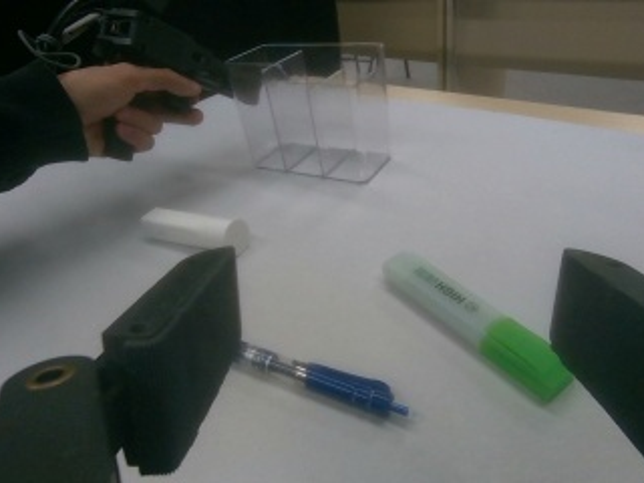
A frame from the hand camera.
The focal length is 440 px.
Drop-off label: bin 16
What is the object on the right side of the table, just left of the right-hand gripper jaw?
It is a highlighter with a green cap.
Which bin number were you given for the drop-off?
The drop-off is bin 16.
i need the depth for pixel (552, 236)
Its depth is about 28.1cm.
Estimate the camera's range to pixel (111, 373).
6.7cm or so.
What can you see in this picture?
A white table holds a highlighter, a blue pen, a white eraser-like block and a clear divided container, with a hand holding a black device at the left and dark gripper jaws in the foreground.
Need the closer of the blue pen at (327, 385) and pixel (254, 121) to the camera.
The blue pen at (327, 385) is nearer the lens.
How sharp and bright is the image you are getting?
The image is somewhat dim and a little soft and grainy.
